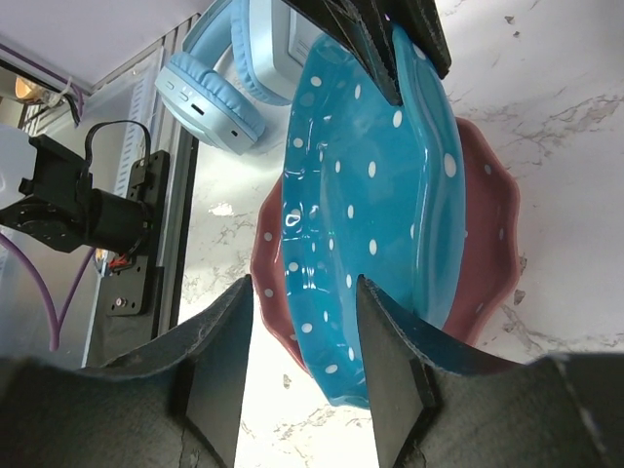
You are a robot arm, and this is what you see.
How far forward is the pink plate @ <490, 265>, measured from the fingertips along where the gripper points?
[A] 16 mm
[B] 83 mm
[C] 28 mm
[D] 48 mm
[D] 48 mm
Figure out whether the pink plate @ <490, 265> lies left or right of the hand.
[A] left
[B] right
[B] right
